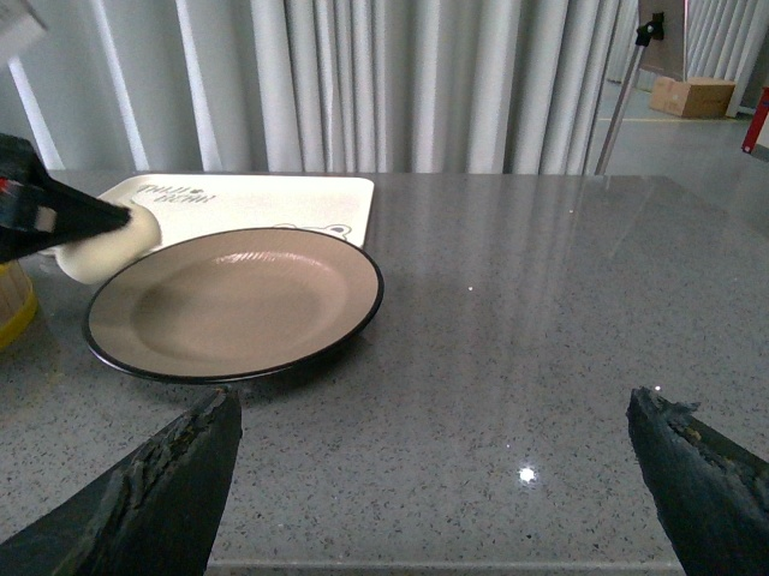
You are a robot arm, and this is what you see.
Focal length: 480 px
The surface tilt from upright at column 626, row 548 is 90 deg.
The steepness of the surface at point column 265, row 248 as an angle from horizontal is 41 deg.
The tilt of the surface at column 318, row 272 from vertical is 54 deg.
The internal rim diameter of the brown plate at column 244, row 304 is 20.4 centimetres.
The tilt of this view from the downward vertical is 60 deg.
